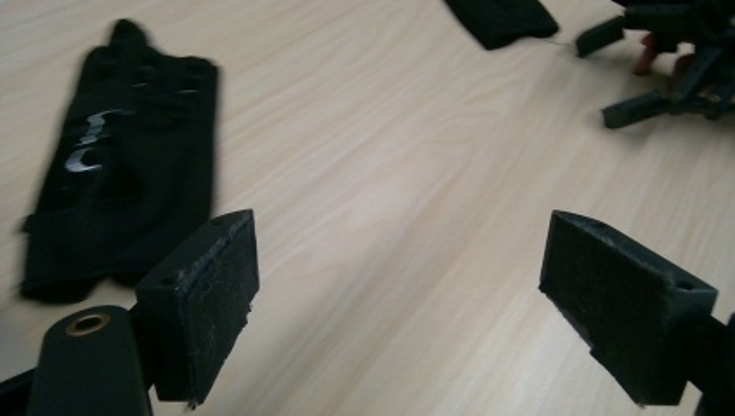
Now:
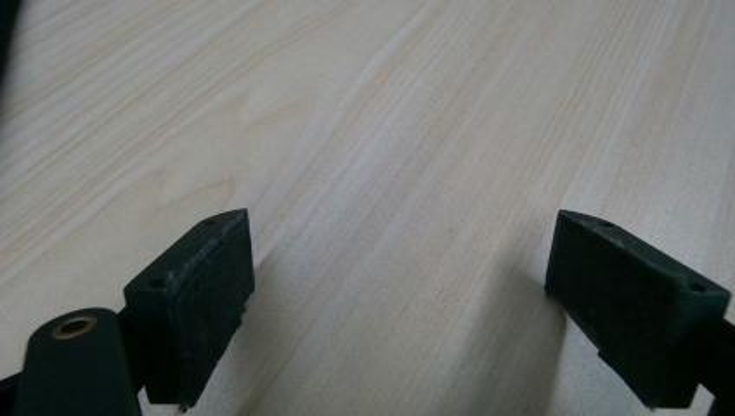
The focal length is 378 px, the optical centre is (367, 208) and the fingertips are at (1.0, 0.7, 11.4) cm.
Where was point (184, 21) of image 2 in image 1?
[313, 153]
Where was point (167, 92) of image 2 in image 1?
[306, 202]
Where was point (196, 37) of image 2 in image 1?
[321, 166]
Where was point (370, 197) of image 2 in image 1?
[414, 287]
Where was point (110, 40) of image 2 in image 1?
[271, 159]
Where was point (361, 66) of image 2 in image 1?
[415, 203]
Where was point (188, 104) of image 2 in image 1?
[318, 213]
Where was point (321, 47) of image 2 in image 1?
[393, 186]
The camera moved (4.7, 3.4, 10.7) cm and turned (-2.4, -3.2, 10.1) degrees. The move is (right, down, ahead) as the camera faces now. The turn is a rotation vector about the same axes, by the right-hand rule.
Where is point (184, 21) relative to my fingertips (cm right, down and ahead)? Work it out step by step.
Match in image 1: (313, 153)
Lens distortion: small
Corrected for the turn = (313, 153) rotated by (2.4, 3.2, -10.1) degrees = (324, 146)
Shift in x = 324 - 184 = 140 px
Pixels from centre = 324 - 367 = -43 px
Depth = (focal length × move right - pixels from centre × move ahead) / shift = (378 × 4.7 - (-43) × 10.7) / 140 = (1776.6 - (-460.1)) / 140 = 2236.7 / 140 = 16.0 cm
Right of the camera = (x - centre x) × depth / focal length = (184 - 367) × 16.0 / 378 = -7.7 cm
Down from the camera = (y - centre y) × depth / focal length = (21 - 208) × 16.0 / 378 = -7.9 cm
From the fingertips = (right, down, depth) - fingertips = (-7.7, -7.9, 16.0) - (1.0, 0.7, 11.4) = (-8.7, -8.6, 4.6) cm
Between the fingers? no
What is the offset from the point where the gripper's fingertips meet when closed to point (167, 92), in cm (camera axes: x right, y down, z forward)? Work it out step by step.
Match in image 1: (306, 202)
Lens distortion: small
Corrected for the turn = (306, 202) rotated by (2.4, 3.2, -10.1) degrees = (326, 195)
Shift in x = 326 - 167 = 159 px
Pixels from centre = 326 - 367 = -41 px
Depth = (focal length × move right - pixels from centre × move ahead) / shift = (378 × 4.7 - (-41) × 10.7) / 159 = (1776.6 - (-438.7)) / 159 = 2215.3 / 159 = 13.9 cm
Right of the camera = (x - centre x) × depth / focal length = (167 - 367) × 13.9 / 378 = -7.4 cm
Down from the camera = (y - centre y) × depth / focal length = (92 - 208) × 13.9 / 378 = -4.3 cm
From the fingertips = (right, down, depth) - fingertips = (-7.4, -4.3, 13.9) - (1.0, 0.7, 11.4) = (-8.4, -5.0, 2.5) cm
Between the fingers? no
